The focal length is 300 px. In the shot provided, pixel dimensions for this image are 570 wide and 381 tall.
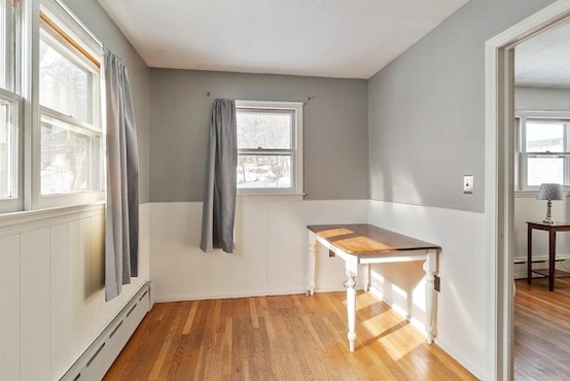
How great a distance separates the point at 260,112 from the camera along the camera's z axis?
3227 millimetres

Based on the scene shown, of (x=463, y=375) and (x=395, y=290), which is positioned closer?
(x=463, y=375)

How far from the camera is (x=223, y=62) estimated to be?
2886mm

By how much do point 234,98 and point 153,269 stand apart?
1.90 m

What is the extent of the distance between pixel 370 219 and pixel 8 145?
9.74ft

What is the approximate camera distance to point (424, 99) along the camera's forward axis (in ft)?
7.78

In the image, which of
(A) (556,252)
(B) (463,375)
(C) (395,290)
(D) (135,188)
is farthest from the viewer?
(A) (556,252)

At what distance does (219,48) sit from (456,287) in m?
2.60

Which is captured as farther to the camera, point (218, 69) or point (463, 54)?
point (218, 69)

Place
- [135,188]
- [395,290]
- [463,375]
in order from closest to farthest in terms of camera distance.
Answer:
1. [463,375]
2. [135,188]
3. [395,290]

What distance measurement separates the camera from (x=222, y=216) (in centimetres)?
299

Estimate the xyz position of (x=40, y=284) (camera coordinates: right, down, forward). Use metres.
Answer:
(-1.06, 0.41, 1.34)

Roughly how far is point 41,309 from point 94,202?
0.71 metres

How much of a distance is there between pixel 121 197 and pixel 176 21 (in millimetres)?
1290

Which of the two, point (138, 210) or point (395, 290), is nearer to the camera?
point (138, 210)

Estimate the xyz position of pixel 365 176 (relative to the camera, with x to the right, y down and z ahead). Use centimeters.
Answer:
(91, -16, 338)

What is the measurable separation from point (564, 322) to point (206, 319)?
301 centimetres

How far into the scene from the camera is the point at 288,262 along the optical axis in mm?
3238

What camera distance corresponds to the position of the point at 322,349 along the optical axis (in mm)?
2143

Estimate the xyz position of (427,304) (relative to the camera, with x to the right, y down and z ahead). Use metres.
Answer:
(1.05, 0.84, 2.22)

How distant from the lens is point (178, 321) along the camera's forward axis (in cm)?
261

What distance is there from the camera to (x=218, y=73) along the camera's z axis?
123 inches

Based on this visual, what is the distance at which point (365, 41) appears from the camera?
247cm
